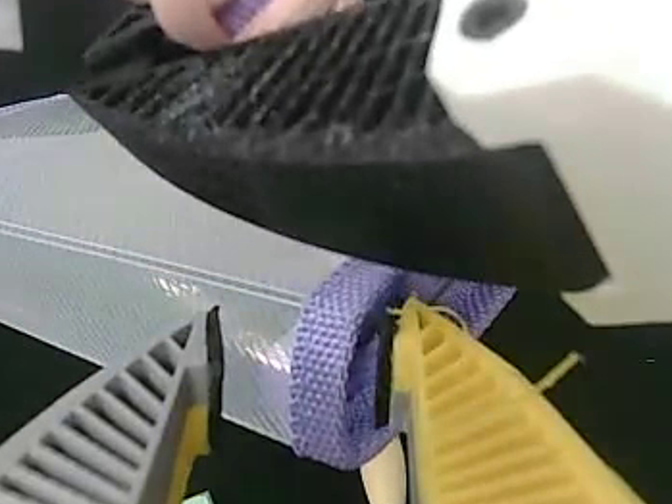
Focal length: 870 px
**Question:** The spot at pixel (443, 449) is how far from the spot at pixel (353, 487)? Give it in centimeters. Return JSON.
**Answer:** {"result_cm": 13.2}

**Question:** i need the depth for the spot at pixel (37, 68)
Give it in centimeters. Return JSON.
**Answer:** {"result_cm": 37.8}

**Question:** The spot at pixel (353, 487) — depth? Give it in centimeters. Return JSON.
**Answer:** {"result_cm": 22.6}

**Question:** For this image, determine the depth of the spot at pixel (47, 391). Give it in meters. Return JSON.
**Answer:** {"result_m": 0.256}

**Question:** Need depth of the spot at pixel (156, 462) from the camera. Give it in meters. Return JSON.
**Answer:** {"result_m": 0.098}

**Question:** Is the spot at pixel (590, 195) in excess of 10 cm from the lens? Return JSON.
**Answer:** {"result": false}

